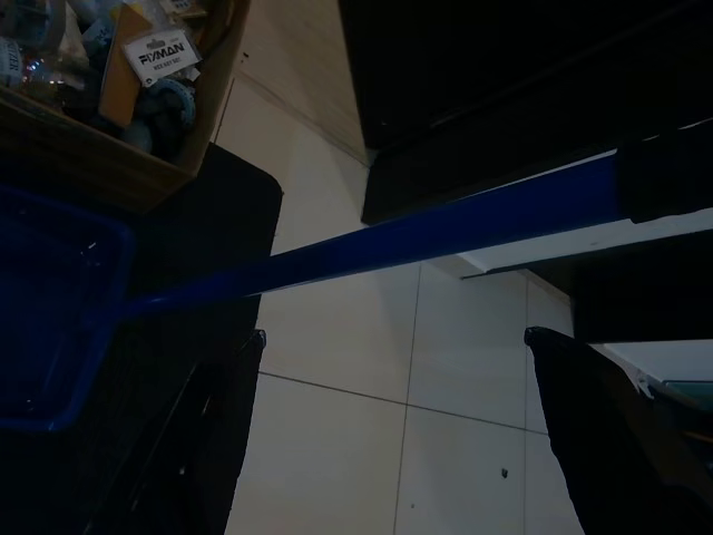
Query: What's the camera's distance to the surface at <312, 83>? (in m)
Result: 0.891m
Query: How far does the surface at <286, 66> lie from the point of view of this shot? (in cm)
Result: 85.7cm
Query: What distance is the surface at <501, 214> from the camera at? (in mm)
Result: 136mm
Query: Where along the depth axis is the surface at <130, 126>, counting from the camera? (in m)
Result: 0.515m
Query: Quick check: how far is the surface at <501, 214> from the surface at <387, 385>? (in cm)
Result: 79.7cm
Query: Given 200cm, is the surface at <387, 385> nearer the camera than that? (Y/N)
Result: Y
